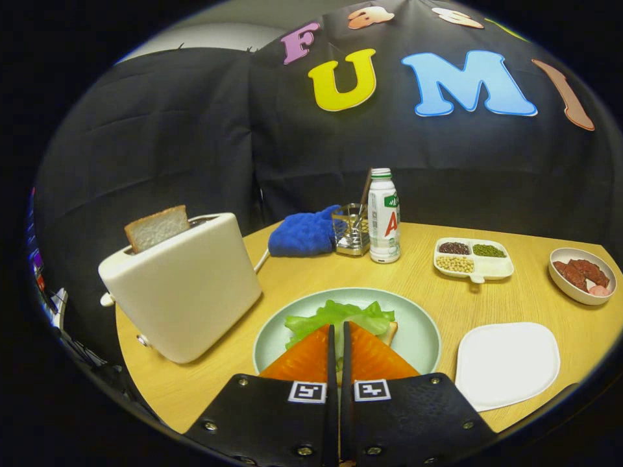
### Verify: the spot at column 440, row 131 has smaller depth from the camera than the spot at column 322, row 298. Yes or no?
No

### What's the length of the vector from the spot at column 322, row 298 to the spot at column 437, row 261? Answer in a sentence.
My estimate is 0.225 metres.

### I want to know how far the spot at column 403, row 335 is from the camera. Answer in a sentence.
I'd estimate 0.198 metres.

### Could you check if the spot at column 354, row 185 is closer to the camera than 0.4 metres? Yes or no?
No

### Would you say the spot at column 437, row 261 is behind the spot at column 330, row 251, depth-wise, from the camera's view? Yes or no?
No

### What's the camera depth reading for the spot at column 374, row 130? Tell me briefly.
About 0.565 metres.

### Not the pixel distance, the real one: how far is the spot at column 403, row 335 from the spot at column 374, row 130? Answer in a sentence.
The distance is about 0.625 metres.

